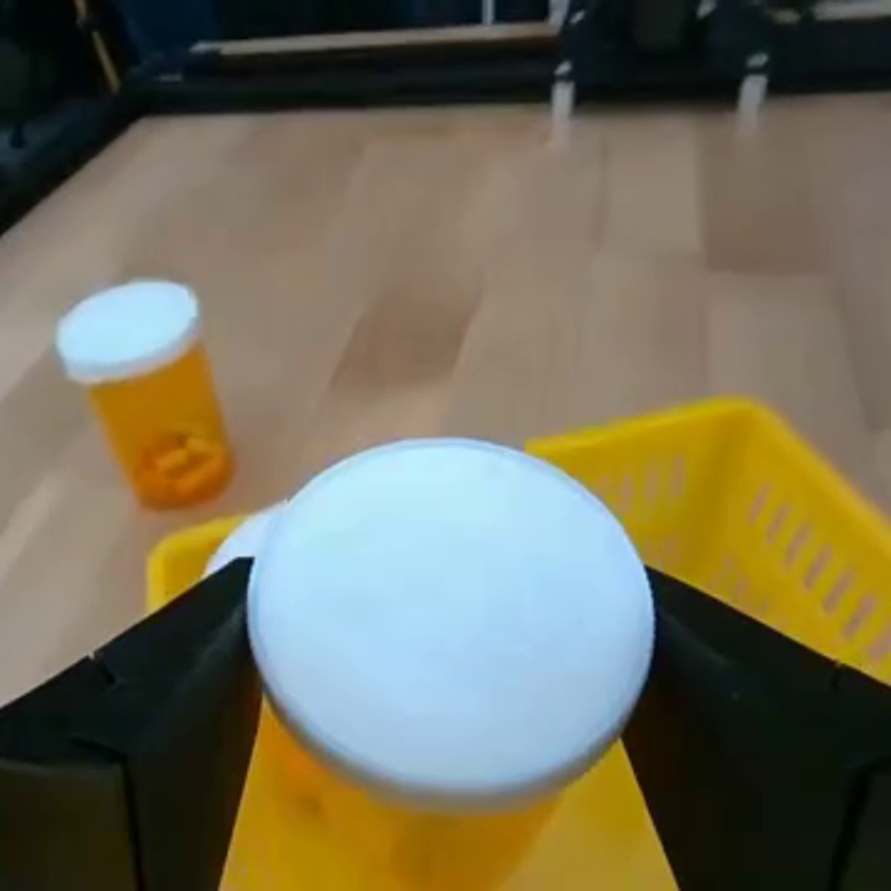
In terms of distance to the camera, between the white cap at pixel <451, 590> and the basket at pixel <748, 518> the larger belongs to the basket.
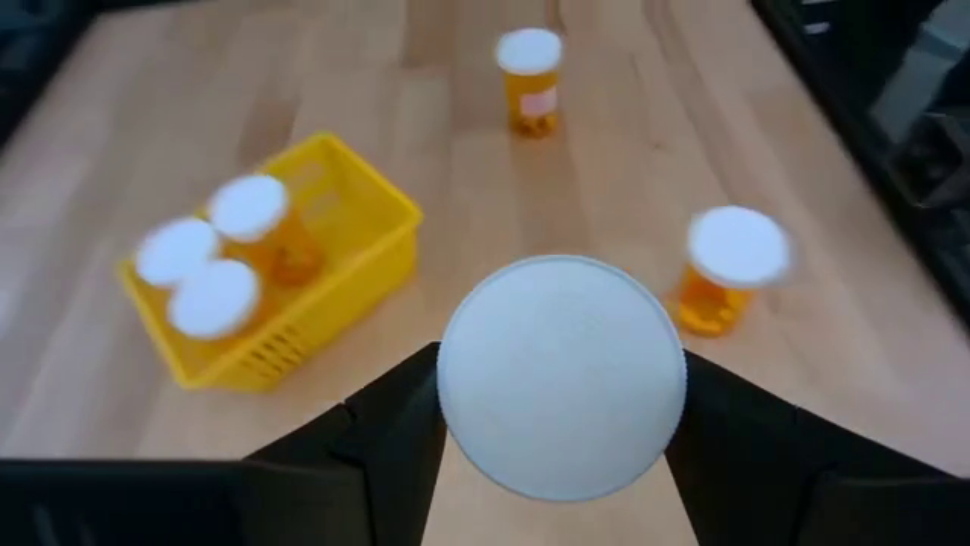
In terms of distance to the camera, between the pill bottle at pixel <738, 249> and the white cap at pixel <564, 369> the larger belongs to the pill bottle.
